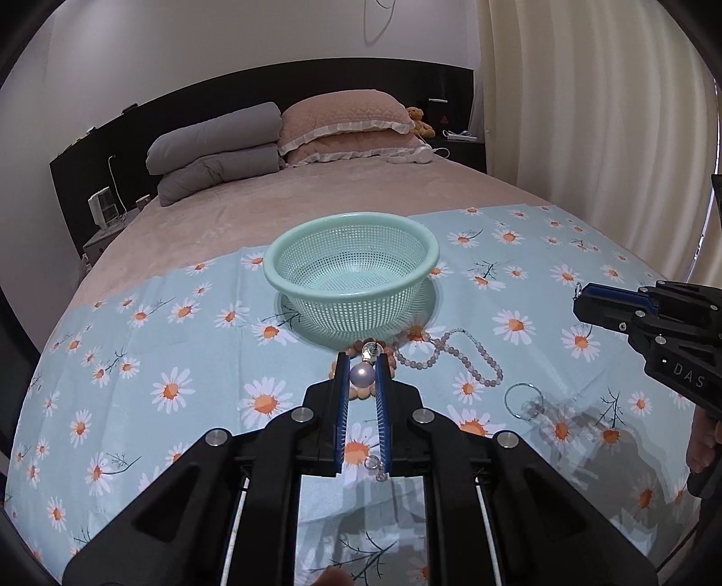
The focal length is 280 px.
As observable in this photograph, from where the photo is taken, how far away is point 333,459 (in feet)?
0.20

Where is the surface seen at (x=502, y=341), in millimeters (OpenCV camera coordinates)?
(168, 56, 293)

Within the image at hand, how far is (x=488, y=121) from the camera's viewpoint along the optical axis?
1270 mm

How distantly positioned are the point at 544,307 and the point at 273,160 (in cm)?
117.0

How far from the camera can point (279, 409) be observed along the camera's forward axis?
24.3 cm

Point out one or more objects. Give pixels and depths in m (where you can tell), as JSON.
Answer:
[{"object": "pale bead necklace", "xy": [458, 352]}, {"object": "curtain", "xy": [587, 113]}, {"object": "thin silver bangle", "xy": [524, 401]}, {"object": "mint green basket", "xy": [352, 275], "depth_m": 0.411}, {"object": "pearl earring", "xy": [362, 374], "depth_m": 0.113}, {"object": "daisy cloth", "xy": [542, 280], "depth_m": 0.375}]

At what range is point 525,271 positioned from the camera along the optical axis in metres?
0.40

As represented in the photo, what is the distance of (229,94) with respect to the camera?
1.12 m

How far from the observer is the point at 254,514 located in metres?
0.04

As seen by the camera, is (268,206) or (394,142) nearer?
(268,206)

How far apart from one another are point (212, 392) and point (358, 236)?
30.0 cm

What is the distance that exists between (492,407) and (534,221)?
51.9 centimetres

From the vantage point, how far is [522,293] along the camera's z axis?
35.6 centimetres

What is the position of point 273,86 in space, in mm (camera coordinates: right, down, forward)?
(-480, -1151, 1178)

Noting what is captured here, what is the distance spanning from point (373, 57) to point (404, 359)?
177.7 centimetres

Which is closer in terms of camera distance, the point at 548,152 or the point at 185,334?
the point at 185,334

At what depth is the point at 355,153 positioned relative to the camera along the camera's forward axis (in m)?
1.20

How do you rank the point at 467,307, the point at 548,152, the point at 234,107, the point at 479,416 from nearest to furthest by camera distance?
the point at 479,416 < the point at 467,307 < the point at 548,152 < the point at 234,107
